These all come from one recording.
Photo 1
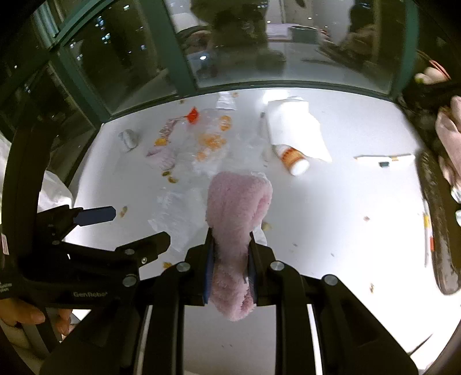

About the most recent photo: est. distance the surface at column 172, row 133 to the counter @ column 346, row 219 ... 49.1 centimeters
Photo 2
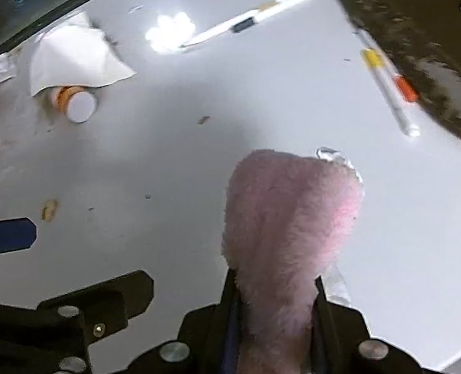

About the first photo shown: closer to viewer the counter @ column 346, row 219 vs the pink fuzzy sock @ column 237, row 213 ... the pink fuzzy sock
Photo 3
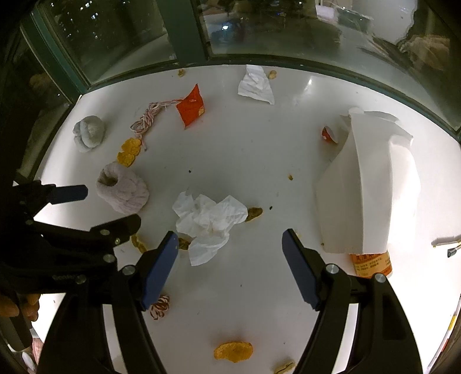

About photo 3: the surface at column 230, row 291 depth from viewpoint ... 16.2 centimeters
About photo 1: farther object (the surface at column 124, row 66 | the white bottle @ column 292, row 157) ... the surface at column 124, row 66
